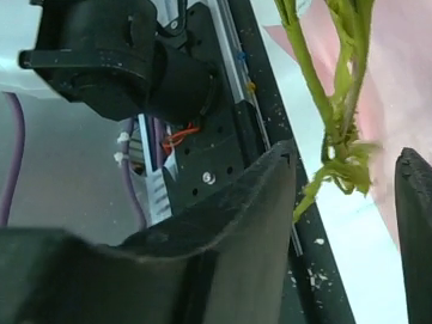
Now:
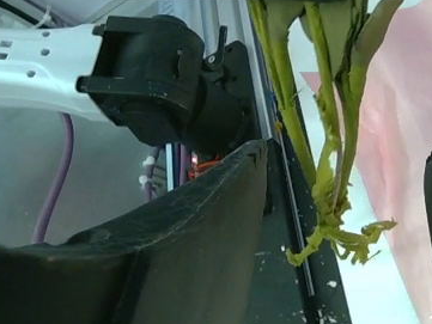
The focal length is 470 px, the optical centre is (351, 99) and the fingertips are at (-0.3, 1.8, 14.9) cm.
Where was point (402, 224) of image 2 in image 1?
[383, 176]
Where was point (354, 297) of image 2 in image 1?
[342, 252]
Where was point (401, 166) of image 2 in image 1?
[377, 117]
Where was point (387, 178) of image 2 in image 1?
[365, 131]
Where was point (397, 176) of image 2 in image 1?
[374, 128]
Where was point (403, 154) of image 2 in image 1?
[378, 103]
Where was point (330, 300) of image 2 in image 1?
[319, 258]
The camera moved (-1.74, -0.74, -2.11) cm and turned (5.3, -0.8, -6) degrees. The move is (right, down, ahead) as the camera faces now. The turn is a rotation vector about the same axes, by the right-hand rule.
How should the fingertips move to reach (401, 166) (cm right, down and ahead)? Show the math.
Same point in image 1: (377, 117)
Lens distortion: small
With the camera's turn undone = (377, 117) rotated by (-5.3, 0.8, 6) degrees = (379, 164)
Shift in x = 379 − 401 = -22 px
Pixels from centre = 379 − 351 = 28 px
Depth = (focal length × move right − pixels from centre × move ahead) ÷ shift = (470 × (-1.74) − 28 × (-2.11)) ÷ (-22) = (-817.8 − (-59.08)) ÷ (-22) = -758.72 ÷ (-22) = 34.5 cm
Right of the camera = (x − centre x) × depth ÷ focal length = (401 − 351) × 34.5 ÷ 470 = 3.7 cm
Down from the camera = (y − centre y) × depth ÷ focal length = (166 − 99) × 34.5 ÷ 470 = 4.9 cm
Offset = (right, down, depth) − fingertips = (3.7, 4.9, 34.5) − (-0.3, 1.8, 14.9) = (4.0, 3.1, 19.6) cm
Between the fingers? no
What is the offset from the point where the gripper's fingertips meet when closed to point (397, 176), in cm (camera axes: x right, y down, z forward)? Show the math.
Same point in image 1: (374, 128)
Lens distortion: small
With the camera's turn undone = (374, 128) rotated by (-5.3, 0.8, 6) degrees = (375, 175)
Shift in x = 375 − 397 = -22 px
Pixels from centre = 375 − 351 = 24 px
Depth = (focal length × move right − pixels from centre × move ahead) ÷ shift = (470 × (-1.74) − 24 × (-2.11)) ÷ (-22) = (-817.8 − (-50.64)) ÷ (-22) = -767.16 ÷ (-22) = 34.9 cm
Right of the camera = (x − centre x) × depth ÷ focal length = (397 − 351) × 34.9 ÷ 470 = 3.4 cm
Down from the camera = (y − centre y) × depth ÷ focal length = (176 − 99) × 34.9 ÷ 470 = 5.7 cm
Offset = (right, down, depth) − fingertips = (3.4, 5.7, 34.9) − (-0.3, 1.8, 14.9) = (3.7, 3.9, 20.0) cm
Between the fingers? no
